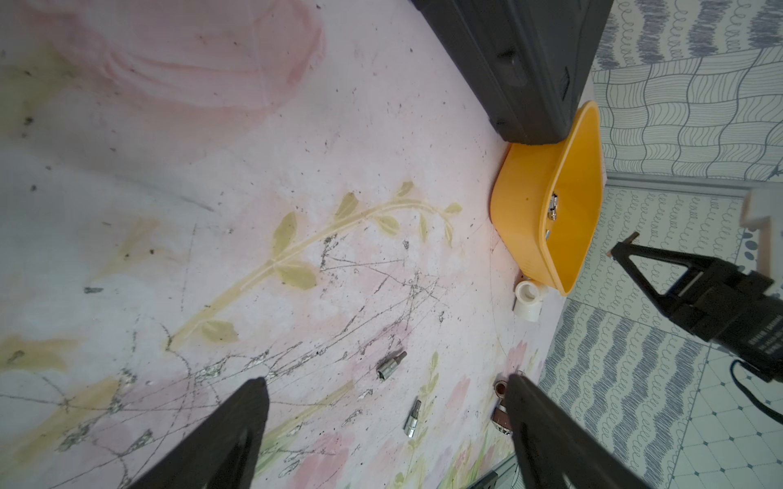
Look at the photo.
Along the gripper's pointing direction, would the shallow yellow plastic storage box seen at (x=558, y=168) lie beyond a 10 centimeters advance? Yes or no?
Yes

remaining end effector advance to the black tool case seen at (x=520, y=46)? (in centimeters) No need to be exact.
15

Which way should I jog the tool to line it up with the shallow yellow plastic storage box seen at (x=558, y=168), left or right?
right

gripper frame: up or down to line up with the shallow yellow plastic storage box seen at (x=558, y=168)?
up

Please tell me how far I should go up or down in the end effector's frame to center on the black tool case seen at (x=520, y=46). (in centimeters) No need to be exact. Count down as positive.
-11

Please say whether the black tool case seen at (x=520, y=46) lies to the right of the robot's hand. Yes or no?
Yes

